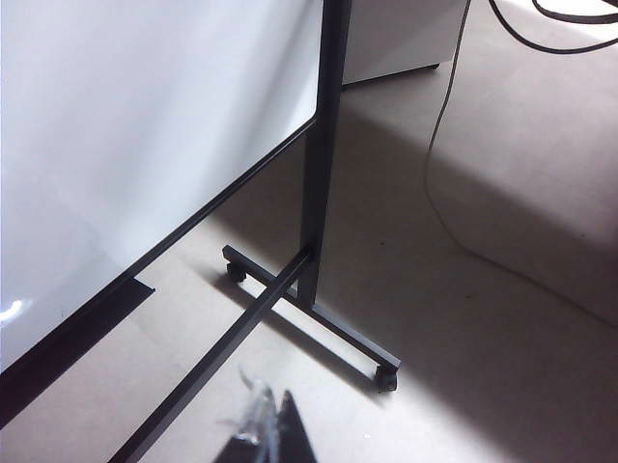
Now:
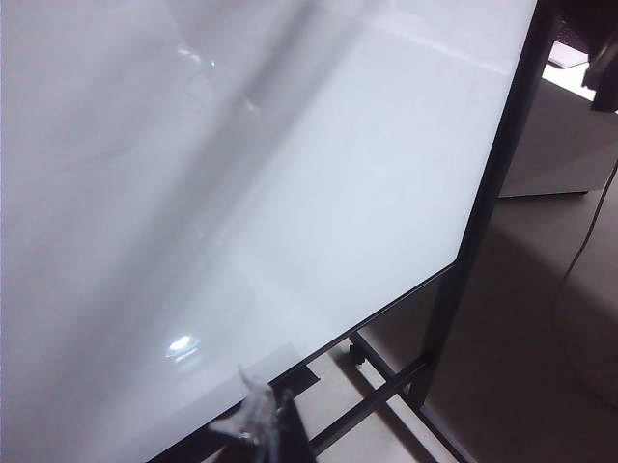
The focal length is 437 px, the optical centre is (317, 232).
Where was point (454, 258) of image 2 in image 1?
[312, 113]
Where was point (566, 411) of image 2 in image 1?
[448, 275]
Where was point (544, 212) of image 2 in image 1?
[401, 91]
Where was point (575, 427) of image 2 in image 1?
[458, 288]
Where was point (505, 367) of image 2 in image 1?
[387, 247]
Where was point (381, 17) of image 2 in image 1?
out of view
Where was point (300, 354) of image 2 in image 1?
[121, 264]
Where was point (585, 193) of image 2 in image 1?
[437, 65]
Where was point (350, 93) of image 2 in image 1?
out of view
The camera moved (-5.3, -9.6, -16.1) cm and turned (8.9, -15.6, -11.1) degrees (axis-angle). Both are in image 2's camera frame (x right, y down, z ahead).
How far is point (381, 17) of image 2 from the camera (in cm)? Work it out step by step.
Same point in image 1: out of view, so can't triangulate
Depth ≈ 34.4 cm
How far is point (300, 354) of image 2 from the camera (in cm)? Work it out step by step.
Same point in image 1: (121, 264)
Lens distortion: small
With the camera's turn undone = (121, 264) rotated by (-8.9, 15.6, 11.1) degrees = (240, 303)
Disparity in x = 240 - 300 = -60 px
Pixels from centre = 240 - 317 = -77 px
Depth = (focal length · move right - pixels from centre · move ahead) / disparity = (437 · (-5.3) - (-77) · (-16.1)) / (-60) = (-2316.1 - 1239.7) / (-60) = -3555.8 / (-60) = 59.3 cm
